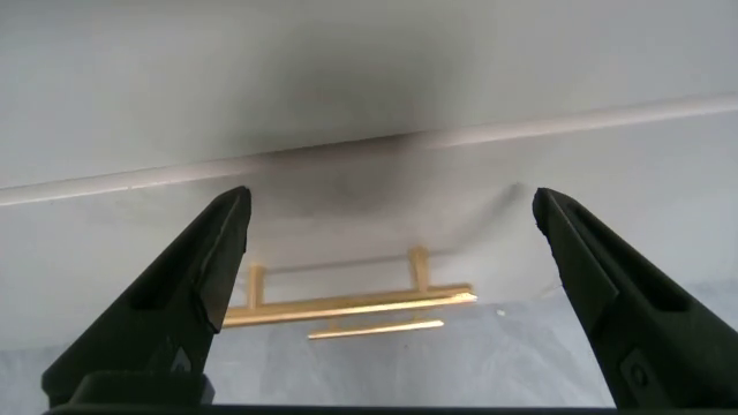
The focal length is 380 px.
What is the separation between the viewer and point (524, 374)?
59.6 centimetres

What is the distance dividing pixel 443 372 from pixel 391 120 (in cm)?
55.2

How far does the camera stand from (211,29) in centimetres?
11.7

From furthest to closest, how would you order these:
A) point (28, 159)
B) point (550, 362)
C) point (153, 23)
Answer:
point (550, 362), point (28, 159), point (153, 23)

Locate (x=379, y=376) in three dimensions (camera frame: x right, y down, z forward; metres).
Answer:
(0.019, 0.282, 0.623)

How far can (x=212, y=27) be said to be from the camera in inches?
4.58

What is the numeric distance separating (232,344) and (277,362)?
0.09 metres

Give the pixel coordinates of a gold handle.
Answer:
[345,306]

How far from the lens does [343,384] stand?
62.6 cm

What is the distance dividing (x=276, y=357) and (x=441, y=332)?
28.9cm

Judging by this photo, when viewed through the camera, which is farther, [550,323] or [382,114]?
[550,323]

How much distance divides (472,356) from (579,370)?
16.4 cm

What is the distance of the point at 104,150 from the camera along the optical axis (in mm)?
161

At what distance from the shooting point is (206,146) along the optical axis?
0.17 metres

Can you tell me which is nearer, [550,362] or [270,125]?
[270,125]

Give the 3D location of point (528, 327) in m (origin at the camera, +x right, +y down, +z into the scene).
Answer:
(0.266, 0.201, 0.621)

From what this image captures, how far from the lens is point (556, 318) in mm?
621

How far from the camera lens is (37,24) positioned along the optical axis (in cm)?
10.7
